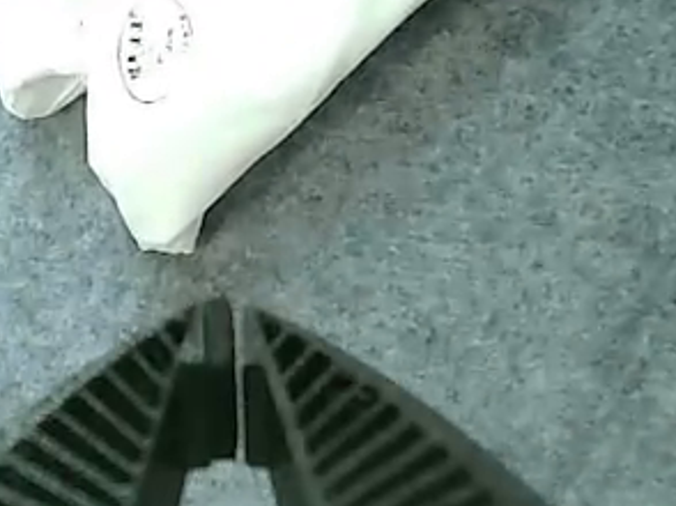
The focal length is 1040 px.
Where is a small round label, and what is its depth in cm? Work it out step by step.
Pixel: (159, 26)
Edges: (130, 92), (173, 0)
Apparent size = √((173 - 130)² + (92 - 0)²) = 102 px
True size ≈ 2.3 cm
Depth = focal length · true size / apparent size = 1040 · 2.3 / 102 = 23.5 cm
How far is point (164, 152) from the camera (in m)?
0.24
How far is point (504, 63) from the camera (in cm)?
24.4
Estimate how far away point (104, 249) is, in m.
0.26
